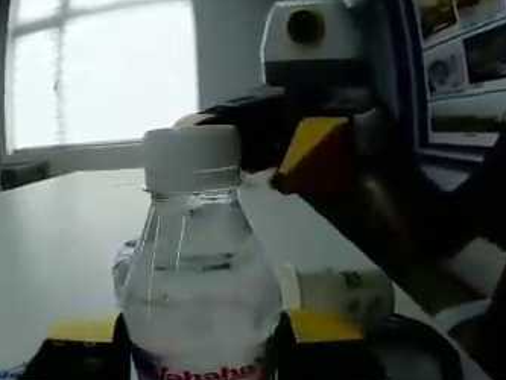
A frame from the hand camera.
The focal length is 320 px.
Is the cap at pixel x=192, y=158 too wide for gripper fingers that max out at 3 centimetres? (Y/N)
N
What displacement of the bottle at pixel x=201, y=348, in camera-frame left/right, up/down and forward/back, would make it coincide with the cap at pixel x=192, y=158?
left by 0.2 centimetres; up by 5.2 centimetres; forward by 0.6 centimetres
